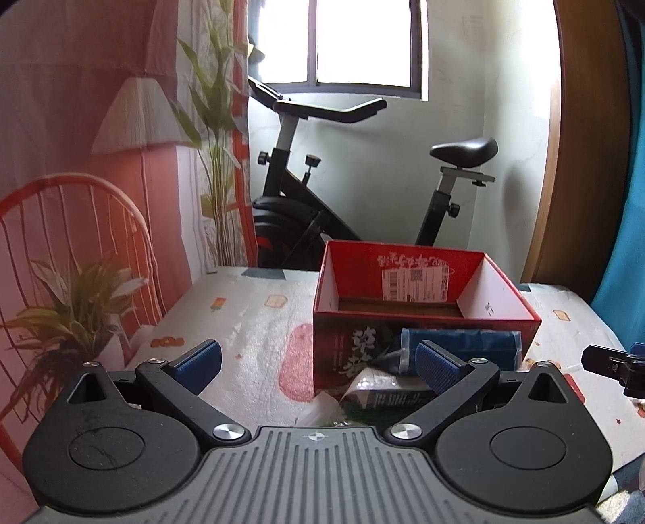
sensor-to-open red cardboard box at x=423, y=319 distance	13 inches
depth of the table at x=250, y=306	22 inches
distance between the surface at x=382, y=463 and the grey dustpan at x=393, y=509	grey dustpan not found
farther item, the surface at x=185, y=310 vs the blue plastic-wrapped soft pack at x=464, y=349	the surface at x=185, y=310
